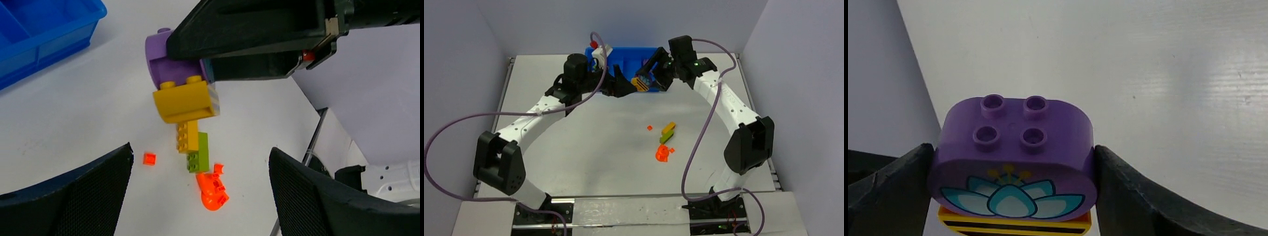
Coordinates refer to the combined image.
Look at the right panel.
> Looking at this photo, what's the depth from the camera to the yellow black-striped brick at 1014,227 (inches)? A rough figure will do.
Approximately 6 inches.
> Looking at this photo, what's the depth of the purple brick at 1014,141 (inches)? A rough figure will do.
Approximately 5 inches.
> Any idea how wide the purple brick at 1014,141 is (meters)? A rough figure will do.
I'd put it at 0.06 meters.
